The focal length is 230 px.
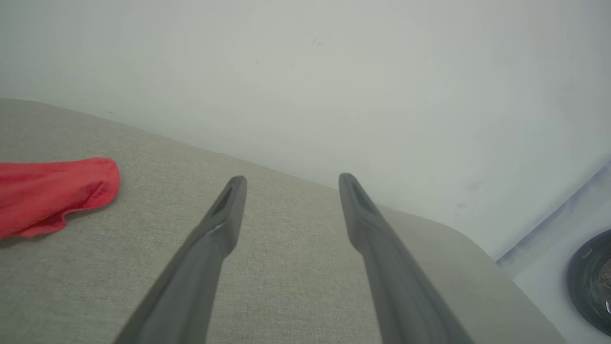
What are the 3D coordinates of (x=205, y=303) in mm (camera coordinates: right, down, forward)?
(-29, 41, 69)

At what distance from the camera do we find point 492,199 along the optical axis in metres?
0.879

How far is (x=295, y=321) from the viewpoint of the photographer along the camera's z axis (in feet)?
0.735

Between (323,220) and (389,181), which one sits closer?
(323,220)

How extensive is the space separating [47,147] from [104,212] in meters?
0.137

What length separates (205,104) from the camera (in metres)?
0.540

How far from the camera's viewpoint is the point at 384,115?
0.627 m

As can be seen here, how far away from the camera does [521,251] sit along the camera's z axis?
110.3 centimetres

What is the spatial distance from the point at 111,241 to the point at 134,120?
0.422m

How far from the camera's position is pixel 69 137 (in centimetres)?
30.2

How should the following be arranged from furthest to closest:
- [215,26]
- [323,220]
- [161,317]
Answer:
[215,26] → [323,220] → [161,317]

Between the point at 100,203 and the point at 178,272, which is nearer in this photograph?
the point at 178,272

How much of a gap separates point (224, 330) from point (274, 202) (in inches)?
7.65

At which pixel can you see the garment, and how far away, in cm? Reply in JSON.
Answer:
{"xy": [52, 193], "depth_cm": 19.8}

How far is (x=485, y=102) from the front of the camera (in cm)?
66.6

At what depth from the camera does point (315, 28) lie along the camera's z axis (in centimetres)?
50.1

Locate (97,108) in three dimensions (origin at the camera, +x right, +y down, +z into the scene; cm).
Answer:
(-46.0, -12.7, 50.8)

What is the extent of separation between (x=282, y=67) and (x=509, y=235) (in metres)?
1.232
